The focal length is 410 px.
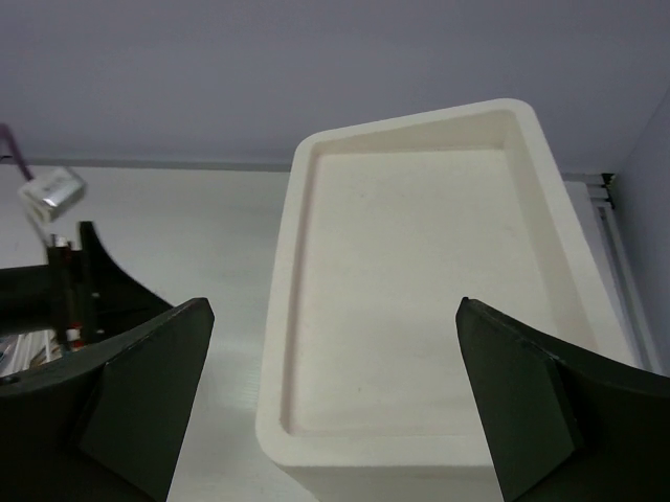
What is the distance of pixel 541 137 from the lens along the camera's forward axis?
29.6 centimetres

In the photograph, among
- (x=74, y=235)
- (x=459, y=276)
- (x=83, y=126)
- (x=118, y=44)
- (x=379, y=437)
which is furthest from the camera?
(x=83, y=126)

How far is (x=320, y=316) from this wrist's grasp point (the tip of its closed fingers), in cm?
12.3

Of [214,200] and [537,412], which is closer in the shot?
[537,412]

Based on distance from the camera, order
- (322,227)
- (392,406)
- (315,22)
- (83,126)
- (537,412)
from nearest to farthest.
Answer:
(537,412) → (392,406) → (322,227) → (315,22) → (83,126)

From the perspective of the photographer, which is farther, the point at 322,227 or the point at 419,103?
the point at 419,103

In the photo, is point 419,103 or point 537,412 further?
point 419,103

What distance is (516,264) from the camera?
0.28 metres

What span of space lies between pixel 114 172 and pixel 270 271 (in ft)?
1.30

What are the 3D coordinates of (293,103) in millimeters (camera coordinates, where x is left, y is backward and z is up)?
(58, -635, 226)

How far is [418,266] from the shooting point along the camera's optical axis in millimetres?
284

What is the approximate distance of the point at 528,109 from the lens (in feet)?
1.03

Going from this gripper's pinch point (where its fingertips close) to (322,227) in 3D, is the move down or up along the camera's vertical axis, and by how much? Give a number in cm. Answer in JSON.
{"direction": "up", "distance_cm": 3.7}

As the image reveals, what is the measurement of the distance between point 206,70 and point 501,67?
41.8 cm

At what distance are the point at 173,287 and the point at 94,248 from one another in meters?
0.26

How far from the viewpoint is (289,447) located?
0.696 feet

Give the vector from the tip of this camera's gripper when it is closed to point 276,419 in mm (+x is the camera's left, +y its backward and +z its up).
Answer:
(29, -73, -71)

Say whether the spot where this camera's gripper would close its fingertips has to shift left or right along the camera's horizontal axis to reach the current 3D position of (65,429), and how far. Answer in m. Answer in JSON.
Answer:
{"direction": "left", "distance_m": 0.047}

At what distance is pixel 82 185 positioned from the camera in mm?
387

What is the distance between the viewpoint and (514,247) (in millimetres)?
283

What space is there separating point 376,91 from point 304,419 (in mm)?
496

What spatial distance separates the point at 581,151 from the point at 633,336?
0.28 metres

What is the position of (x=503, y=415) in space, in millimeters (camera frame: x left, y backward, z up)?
(-45, -107, -44)

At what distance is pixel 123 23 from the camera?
0.57 metres

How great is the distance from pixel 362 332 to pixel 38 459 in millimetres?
206

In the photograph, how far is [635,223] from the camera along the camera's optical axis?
22.70 inches

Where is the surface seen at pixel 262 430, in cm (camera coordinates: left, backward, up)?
(3.7, -22.0, -9.7)
